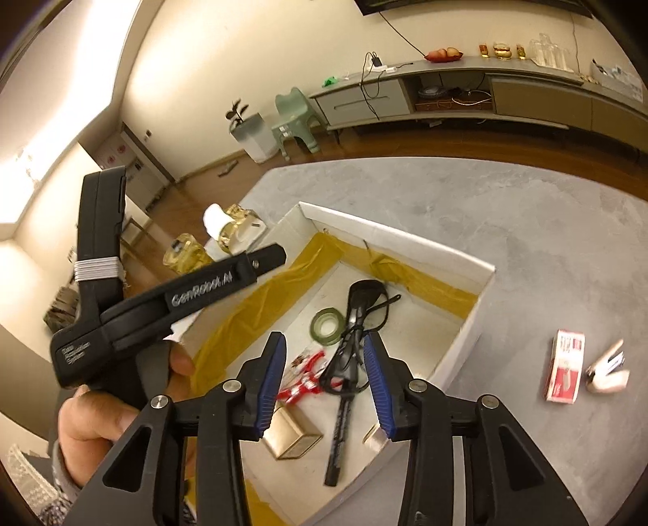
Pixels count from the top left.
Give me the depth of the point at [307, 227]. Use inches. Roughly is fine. Approx. 12in
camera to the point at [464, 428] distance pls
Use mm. Approx. 61mm
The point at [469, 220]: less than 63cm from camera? Yes
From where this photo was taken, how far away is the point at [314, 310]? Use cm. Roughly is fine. Approx. 34cm
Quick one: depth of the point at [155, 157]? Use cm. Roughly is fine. Approx. 391cm
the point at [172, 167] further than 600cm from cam No
